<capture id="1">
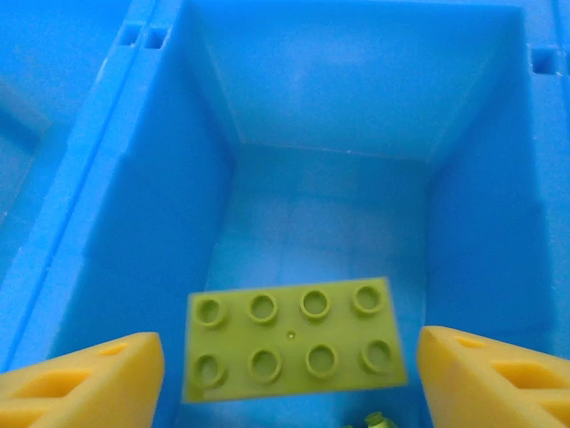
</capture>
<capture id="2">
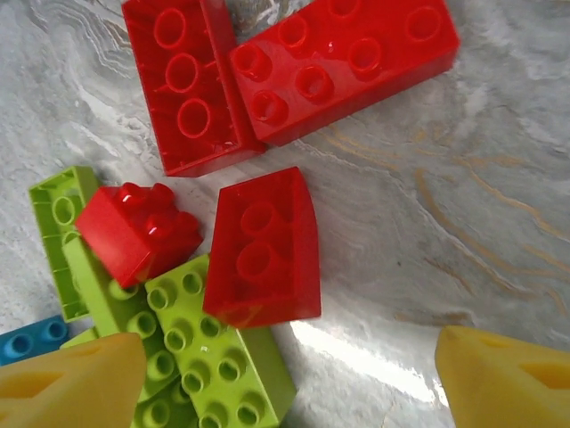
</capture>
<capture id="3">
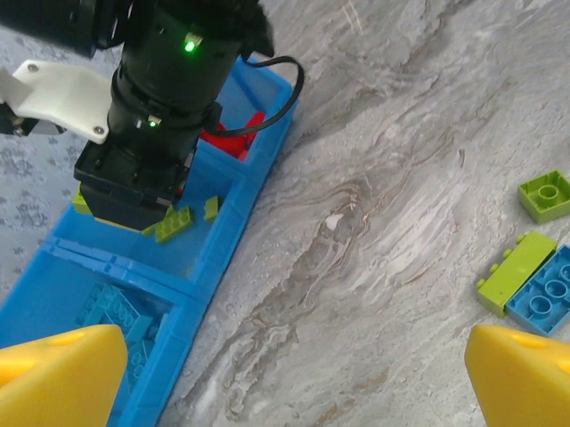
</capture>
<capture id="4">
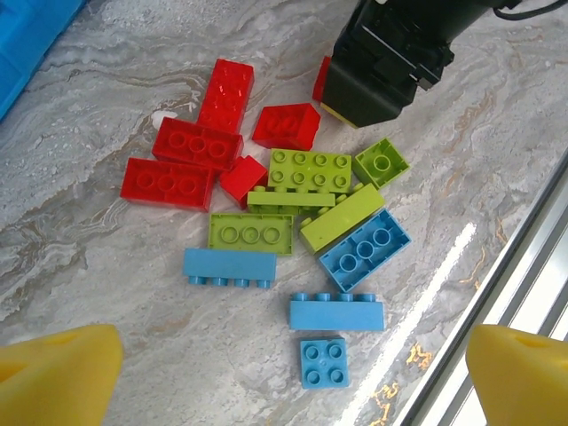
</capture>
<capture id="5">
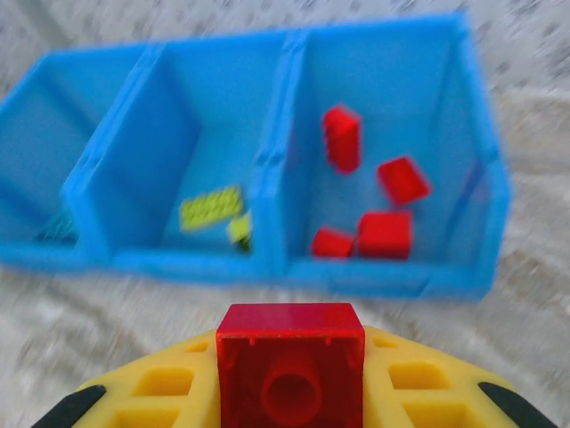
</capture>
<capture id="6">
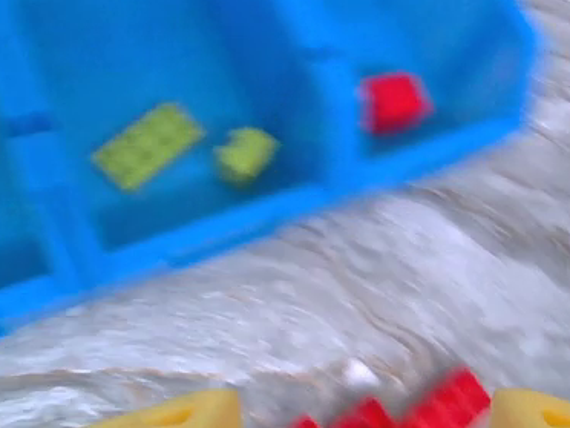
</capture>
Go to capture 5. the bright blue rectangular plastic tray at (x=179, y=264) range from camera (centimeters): 28.1
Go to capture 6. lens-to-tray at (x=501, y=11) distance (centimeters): 38.5
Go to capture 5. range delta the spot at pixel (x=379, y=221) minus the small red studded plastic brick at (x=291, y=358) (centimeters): 22.4
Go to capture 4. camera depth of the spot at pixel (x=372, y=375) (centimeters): 25.7
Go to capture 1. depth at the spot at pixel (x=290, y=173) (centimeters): 23.0
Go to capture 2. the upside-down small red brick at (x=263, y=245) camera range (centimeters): 11.1
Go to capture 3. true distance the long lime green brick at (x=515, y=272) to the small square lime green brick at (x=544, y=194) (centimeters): 8.3
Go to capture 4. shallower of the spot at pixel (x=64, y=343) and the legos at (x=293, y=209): spot at pixel (x=64, y=343)
